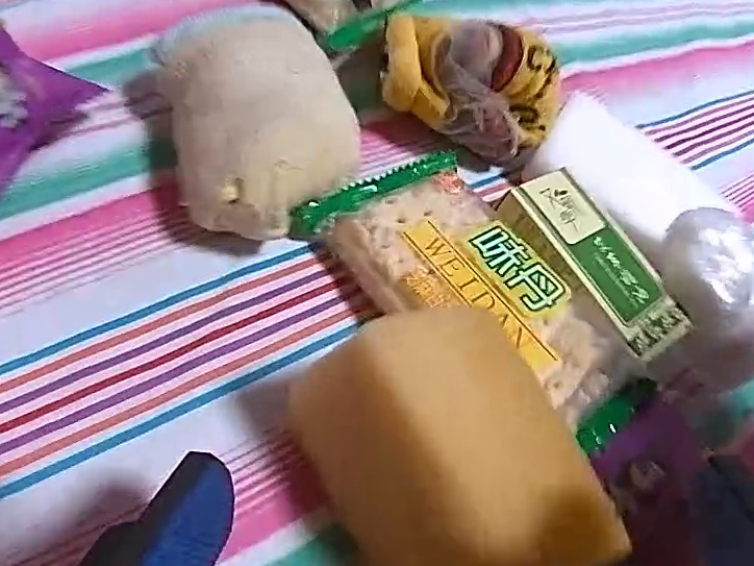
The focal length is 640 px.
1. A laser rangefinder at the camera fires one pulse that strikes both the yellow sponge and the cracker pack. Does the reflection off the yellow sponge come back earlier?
Yes.
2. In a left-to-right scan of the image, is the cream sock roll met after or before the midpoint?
Before.
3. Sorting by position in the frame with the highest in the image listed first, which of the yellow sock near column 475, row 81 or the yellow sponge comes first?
The yellow sock.
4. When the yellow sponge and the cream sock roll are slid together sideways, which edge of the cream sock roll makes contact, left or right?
Right.
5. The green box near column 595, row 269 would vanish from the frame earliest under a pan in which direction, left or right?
Left.
